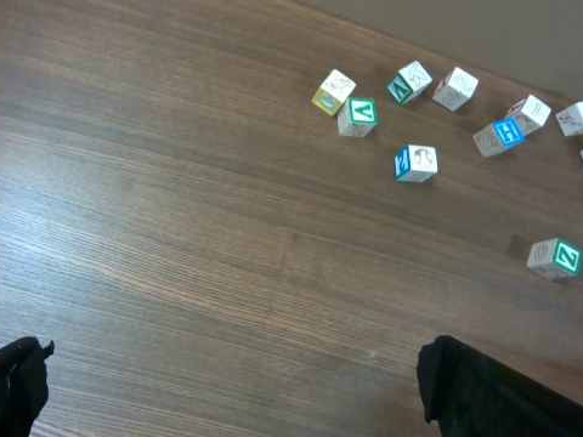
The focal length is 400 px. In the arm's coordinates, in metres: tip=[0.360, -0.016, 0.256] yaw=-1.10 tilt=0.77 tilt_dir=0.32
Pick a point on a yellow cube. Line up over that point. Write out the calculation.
Yellow cube: at (333, 91)
Going straight down, the gripper lands at: (193, 348)
Gap right in the picture ~ 0.137 m
Gap up in the picture ~ 0.261 m
Picture right, in the arm's axes = (cos(yaw), sin(yaw)) = (cos(-1.10), sin(-1.10)) = (0.454, -0.891)
Picture up, in the arm's axes = (-sin(yaw), cos(yaw)) = (0.891, 0.454)
Move = gap right * picture right + gap up * picture up = 0.137 * (0.454, -0.891) + 0.261 * (0.891, 0.454) = (0.295, -0.004) m
Goal = tip + move = (0.360, -0.016) + (0.295, -0.004) = (0.655, -0.020) m
Length of the move = sqrt(0.295**2 + (-0.004)**2) = 0.295 m
Already lined up (within 0.02 m)? 0.295 >= 0.02, so no
